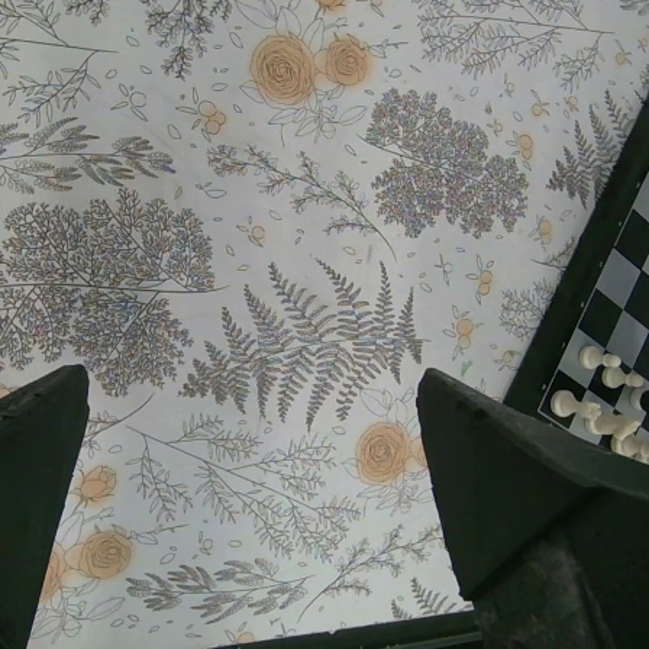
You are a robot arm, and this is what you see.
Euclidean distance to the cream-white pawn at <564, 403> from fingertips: 32 centimetres.
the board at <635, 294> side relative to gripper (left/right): Right.
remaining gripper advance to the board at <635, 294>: 19 centimetres.
